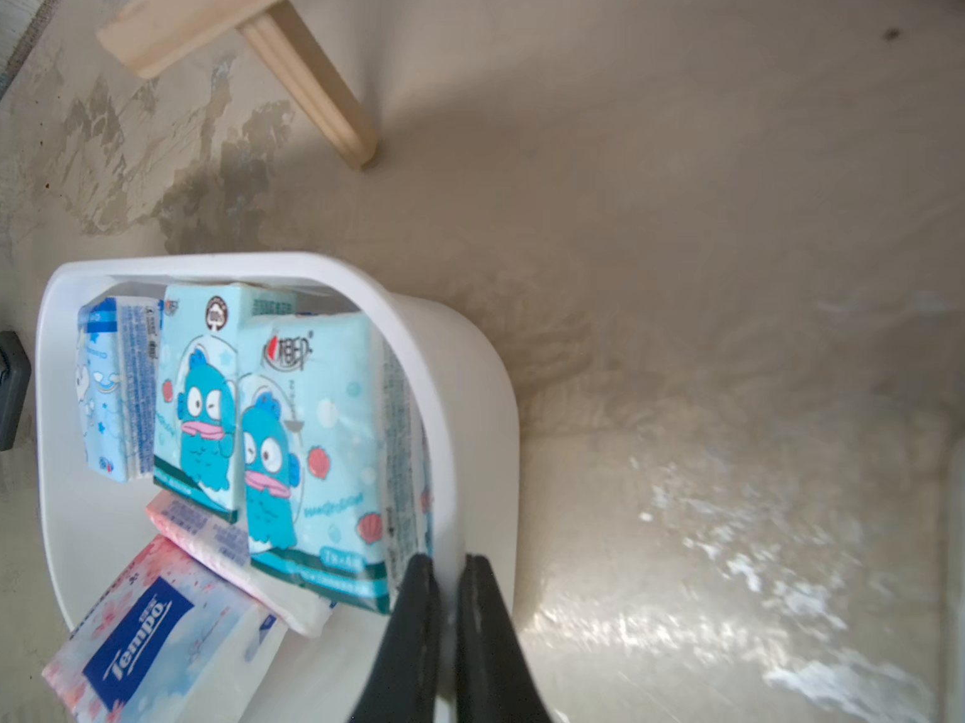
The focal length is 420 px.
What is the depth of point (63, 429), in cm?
21.9
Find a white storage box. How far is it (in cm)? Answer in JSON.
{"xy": [97, 525], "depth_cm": 22.6}
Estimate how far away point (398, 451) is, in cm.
11.9
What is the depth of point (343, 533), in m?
0.115
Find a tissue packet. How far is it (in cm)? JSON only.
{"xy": [206, 312], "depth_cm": 15.3}
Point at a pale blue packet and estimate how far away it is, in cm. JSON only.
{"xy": [332, 425], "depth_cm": 11.7}
